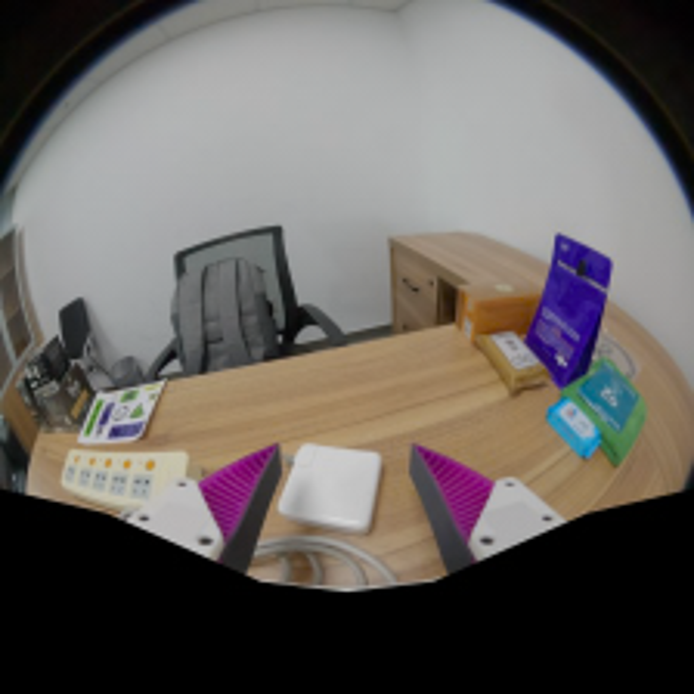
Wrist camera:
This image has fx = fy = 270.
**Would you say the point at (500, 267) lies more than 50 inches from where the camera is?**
No

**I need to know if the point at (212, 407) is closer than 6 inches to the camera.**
No

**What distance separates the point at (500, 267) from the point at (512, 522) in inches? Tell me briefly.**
Somewhere around 31.6 inches.

